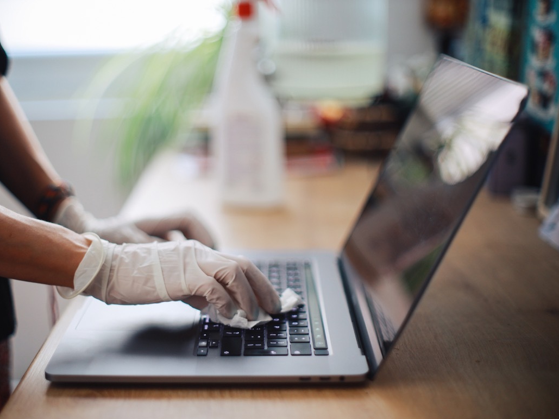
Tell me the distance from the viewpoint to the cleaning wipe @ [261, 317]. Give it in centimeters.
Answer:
64.7
